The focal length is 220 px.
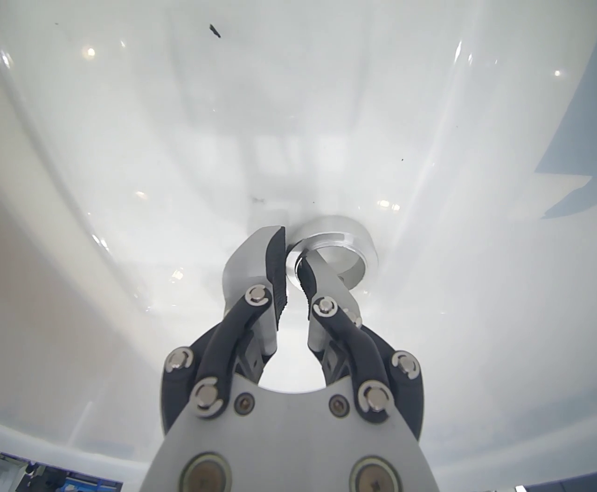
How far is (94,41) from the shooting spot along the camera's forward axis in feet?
0.22

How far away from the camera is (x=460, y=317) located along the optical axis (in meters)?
0.17

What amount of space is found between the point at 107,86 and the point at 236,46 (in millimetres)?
51

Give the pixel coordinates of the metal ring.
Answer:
[347, 244]

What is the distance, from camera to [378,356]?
2.76 inches

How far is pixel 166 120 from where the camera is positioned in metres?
0.08

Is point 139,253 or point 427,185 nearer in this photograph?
point 427,185

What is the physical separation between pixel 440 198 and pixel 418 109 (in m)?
0.04

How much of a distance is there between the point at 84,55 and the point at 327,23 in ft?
0.28

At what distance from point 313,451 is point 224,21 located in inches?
4.85

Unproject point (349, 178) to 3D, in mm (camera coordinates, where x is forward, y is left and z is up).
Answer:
(99, -26, 32)

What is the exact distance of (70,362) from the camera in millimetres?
155

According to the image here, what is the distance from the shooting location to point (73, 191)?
0.340 ft

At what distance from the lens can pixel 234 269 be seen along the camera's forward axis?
9.5 centimetres

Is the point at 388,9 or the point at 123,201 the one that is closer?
the point at 388,9

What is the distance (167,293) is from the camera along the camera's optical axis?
0.504 ft

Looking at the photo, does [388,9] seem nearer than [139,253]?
Yes

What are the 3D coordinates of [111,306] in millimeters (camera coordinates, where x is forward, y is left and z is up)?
(165, 138, -44)
